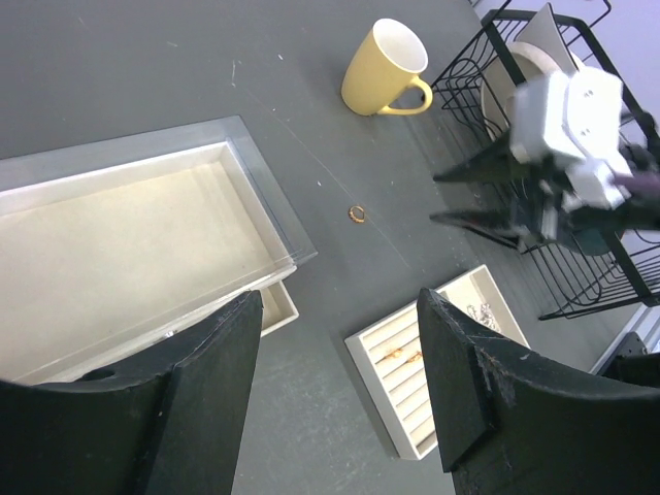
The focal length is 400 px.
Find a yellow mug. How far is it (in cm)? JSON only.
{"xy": [390, 64], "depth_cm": 46.9}
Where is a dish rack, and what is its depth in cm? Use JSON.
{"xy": [581, 294], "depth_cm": 65.0}
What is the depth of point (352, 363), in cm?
41.8
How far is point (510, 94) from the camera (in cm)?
55.9
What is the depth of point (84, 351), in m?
0.273
